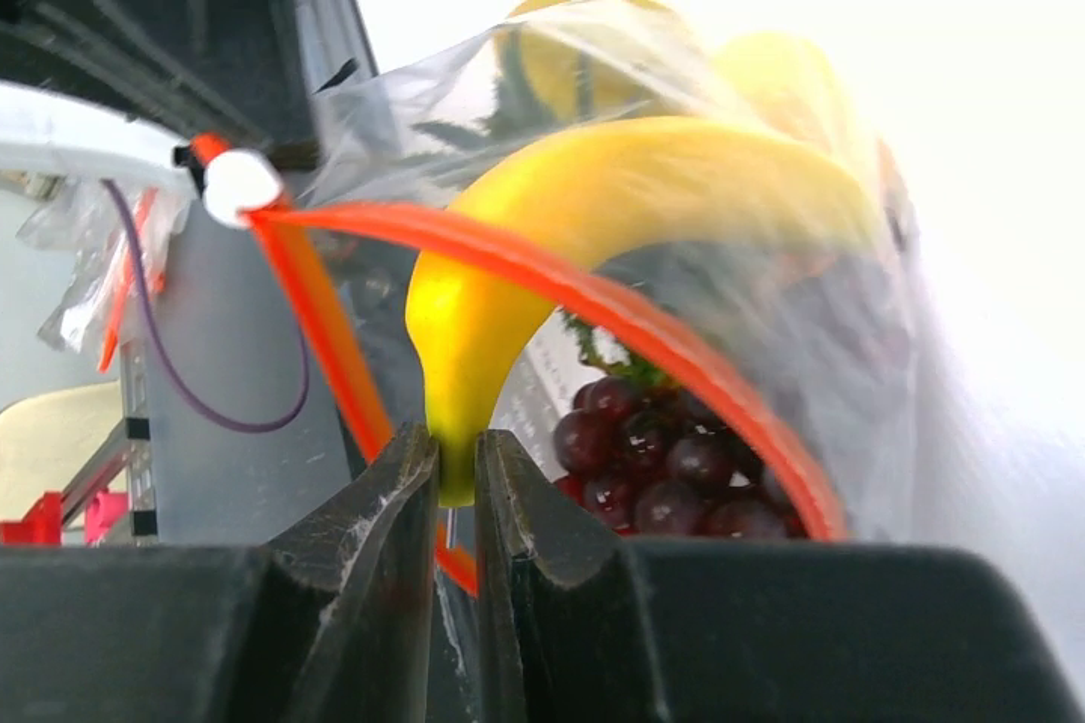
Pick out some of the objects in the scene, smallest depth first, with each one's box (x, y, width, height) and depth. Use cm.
- clear plastic bag: [18, 179, 172, 192], 82.7 cm
- red plastic object: [84, 491, 46, 54], 87.6 cm

